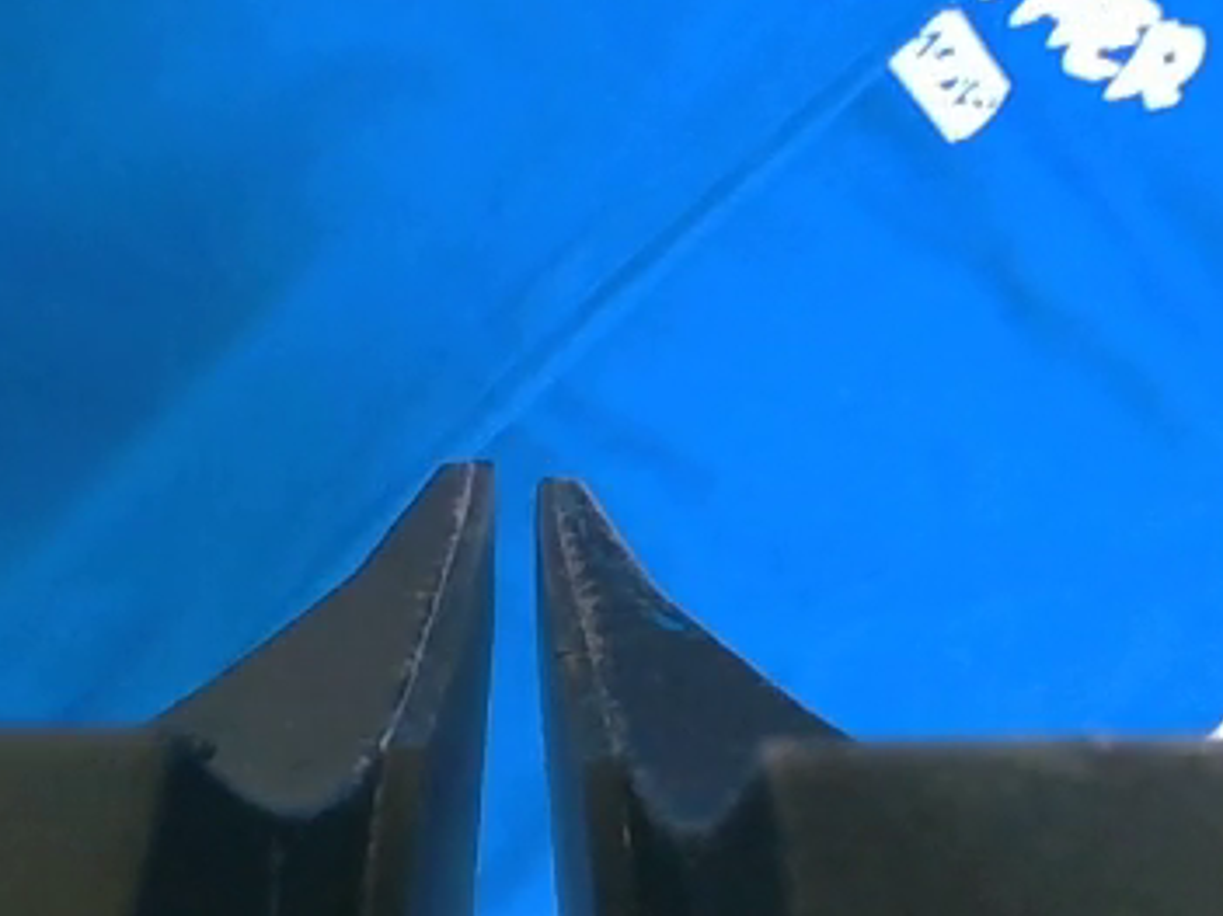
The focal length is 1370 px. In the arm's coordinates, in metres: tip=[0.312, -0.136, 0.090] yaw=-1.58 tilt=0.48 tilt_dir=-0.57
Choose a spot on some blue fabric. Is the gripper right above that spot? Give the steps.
Blue fabric: at (315, 78)
Spot straight below the gripper: (391, 247)
Error right in the image ≈ -0.010 m
Error up in the image ≈ 0.028 m
Image right, in the arm's axes = (cos(yaw), sin(yaw)) = (cos(-1.58), sin(-1.58)) = (-0.009, -1.000)
Image up, in the arm's axes = (-sin(yaw), cos(yaw)) = (1.000, -0.009)
Move = error right · image right + error up · image up = -0.010 · (-0.009, -1.000) + 0.028 · (1.000, -0.009) = (0.028, 0.010) m
Goal = tip + move = (0.312, -0.136) + (0.028, 0.010) = (0.340, -0.126) m
Distance to move = √(0.028² + 0.010²) = 0.030 m
Lined up (within 0.02 m)? 0.030 ≥ 0.02, so no
